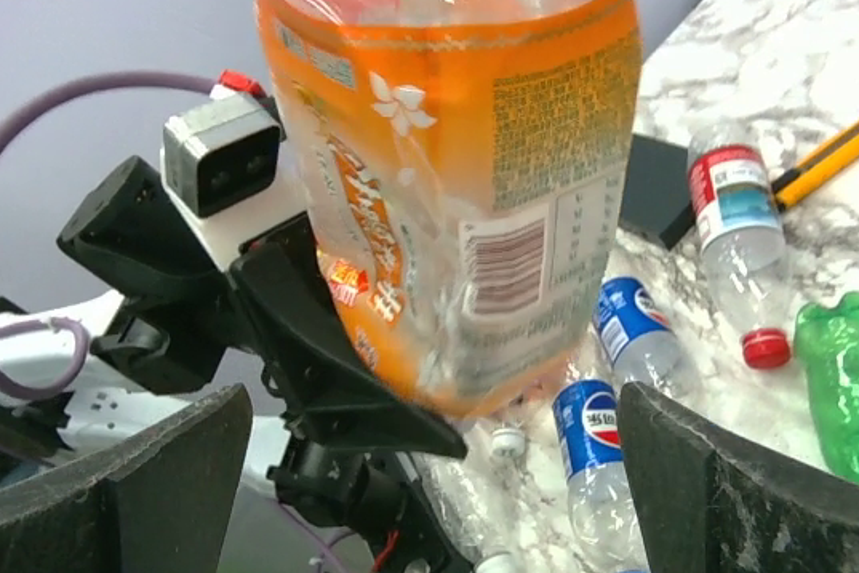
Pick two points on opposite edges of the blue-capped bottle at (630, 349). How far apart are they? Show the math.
Physical size ≈ 5.5 cm
Endpoints: (609, 361), (669, 327)
Size in the image = sqrt((669 - 609)^2 + (361 - 327)^2) = 69 px
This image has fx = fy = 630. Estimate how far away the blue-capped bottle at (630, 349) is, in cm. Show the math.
Distance from the camera = focal length * physical size / size in the image = 630 * 5.5 / 69 = 50.2 cm
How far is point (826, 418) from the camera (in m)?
0.388
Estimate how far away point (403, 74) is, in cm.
12.7
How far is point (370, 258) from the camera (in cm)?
19.3
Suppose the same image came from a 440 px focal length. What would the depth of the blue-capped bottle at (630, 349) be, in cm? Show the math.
Distance from the camera = focal length * physical size / size in the image = 440 * 5.5 / 69 = 35.1 cm
